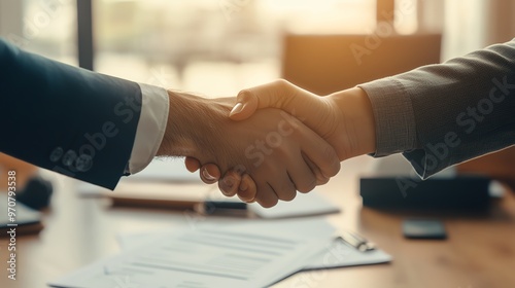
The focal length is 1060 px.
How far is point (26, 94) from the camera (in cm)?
97.8
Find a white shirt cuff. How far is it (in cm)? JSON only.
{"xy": [149, 127], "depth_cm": 103.7}
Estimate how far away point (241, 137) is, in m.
1.132
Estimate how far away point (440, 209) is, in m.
1.184
